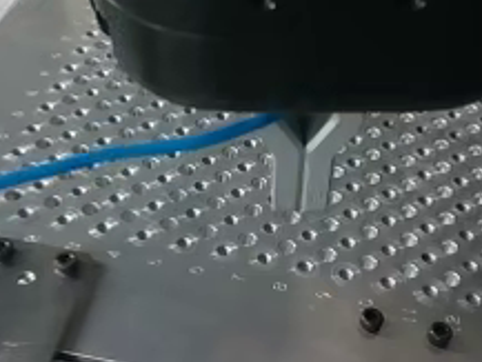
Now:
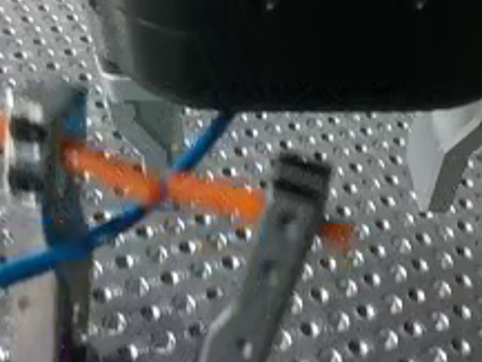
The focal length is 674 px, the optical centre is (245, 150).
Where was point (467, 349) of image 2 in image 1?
out of view
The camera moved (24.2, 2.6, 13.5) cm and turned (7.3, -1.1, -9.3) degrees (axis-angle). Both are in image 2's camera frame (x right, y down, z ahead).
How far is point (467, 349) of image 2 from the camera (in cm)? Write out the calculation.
Same point in image 1: out of view, so can't triangulate
Depth ≈ 27.7 cm
